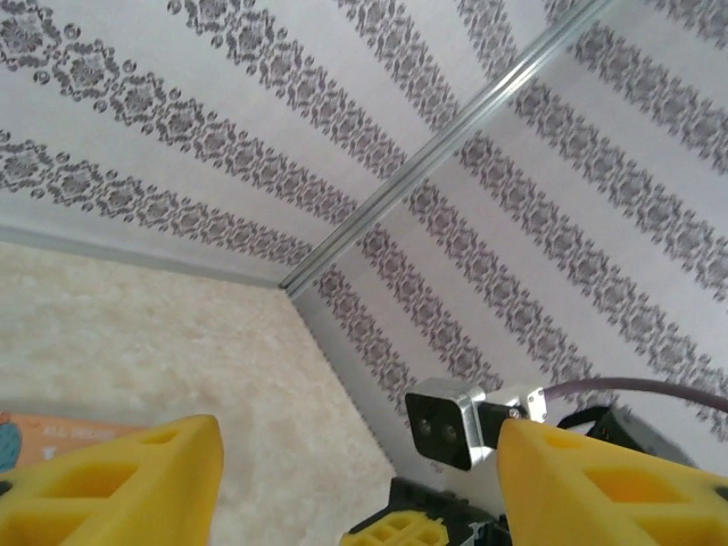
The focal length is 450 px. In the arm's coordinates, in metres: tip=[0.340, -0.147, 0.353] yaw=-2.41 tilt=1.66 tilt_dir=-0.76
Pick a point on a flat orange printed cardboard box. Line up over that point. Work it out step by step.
Flat orange printed cardboard box: pixel (51, 438)
Where the gripper would land: below the picture
Offset right in the picture ≈ -0.047 m
Offset up in the picture ≈ 0.180 m
Picture right, in the arm's axes = (cos(yaw), sin(yaw)) = (cos(-2.41), sin(-2.41)) = (-0.744, -0.668)
Picture up, in the arm's axes = (-sin(yaw), cos(yaw)) = (0.668, -0.744)
Move = offset right × picture right + offset up × picture up = -0.047 × (-0.744, -0.668) + 0.180 × (0.668, -0.744) = (0.155, -0.103) m
New position = tip + move = (0.340, -0.147) + (0.155, -0.103) = (0.495, -0.250) m
Length of the move = √(0.155² + (-0.103)²) = 0.186 m
Lined up before moving (within 0.02 m)? 0.186 ≥ 0.02, so no
